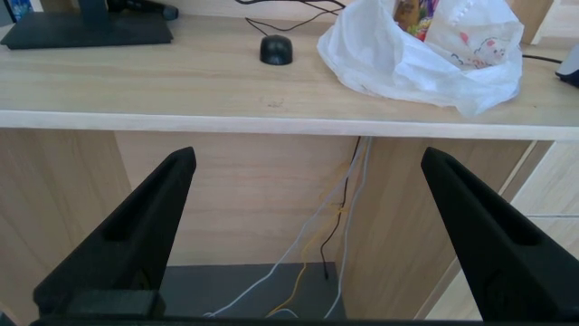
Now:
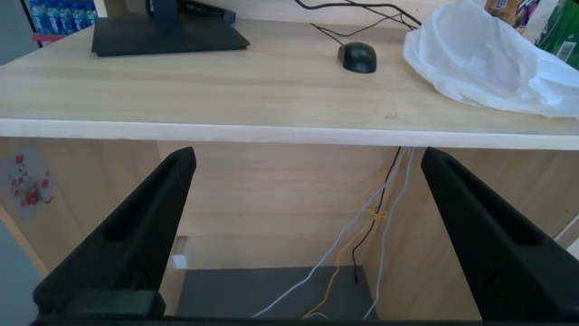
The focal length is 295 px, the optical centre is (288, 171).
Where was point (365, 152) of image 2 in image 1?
[324, 148]
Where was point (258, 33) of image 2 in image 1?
[196, 29]
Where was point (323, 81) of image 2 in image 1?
[228, 72]
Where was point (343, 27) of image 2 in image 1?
[283, 22]
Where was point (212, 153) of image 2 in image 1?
[171, 148]
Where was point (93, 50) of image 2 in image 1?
[3, 42]
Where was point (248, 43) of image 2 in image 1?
[172, 38]
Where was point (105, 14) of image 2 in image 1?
[40, 9]
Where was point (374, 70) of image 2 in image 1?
[288, 62]
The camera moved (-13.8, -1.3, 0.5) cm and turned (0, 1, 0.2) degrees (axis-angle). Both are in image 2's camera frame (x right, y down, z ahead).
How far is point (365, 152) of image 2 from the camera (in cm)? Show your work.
Same point in image 1: (324, 148)
Lens distortion: small
Corrected for the turn = (324, 148) rotated by (0, -1, -0.2) degrees = (319, 148)
Disparity in x = 319 - 365 = -46 px
Pixels from centre = 319 - 288 = 31 px
Depth = (focal length · move right - pixels from centre · move ahead) / disparity = (295 · (-13.8) - 31 · 0.5) / (-46) = (-4071 - 15.5) / (-46) = -4086.5 / (-46) = 88.8 cm
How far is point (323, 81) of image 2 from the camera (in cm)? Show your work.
Same point in image 1: (228, 72)
Lens distortion: small
Corrected for the turn = (228, 72) rotated by (0, -1, -0.2) degrees = (222, 72)
Disparity in x = 222 - 323 = -101 px
Pixels from centre = 222 - 288 = -66 px
Depth = (focal length · move right - pixels from centre · move ahead) / disparity = (295 · (-13.8) - (-66) · 0.5) / (-101) = (-4071 - (-33)) / (-101) = -4038 / (-101) = 40.0 cm
